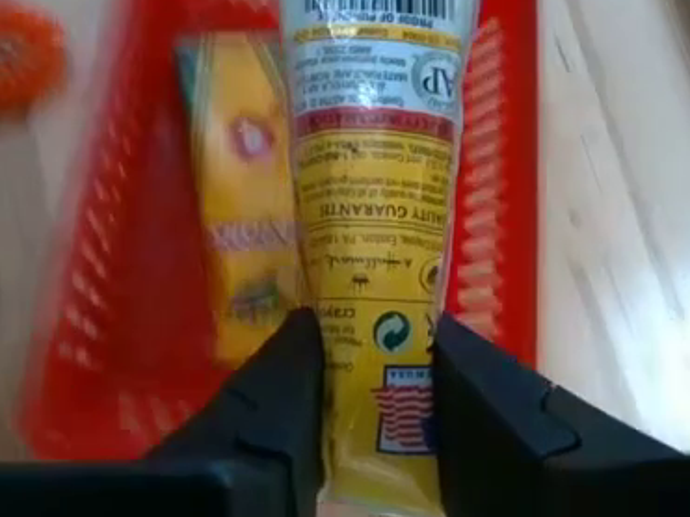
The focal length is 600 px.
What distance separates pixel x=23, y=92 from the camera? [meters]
approx. 0.164 m
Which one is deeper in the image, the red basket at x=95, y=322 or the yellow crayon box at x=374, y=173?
the red basket
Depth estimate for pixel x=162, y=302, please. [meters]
approx. 0.168 m
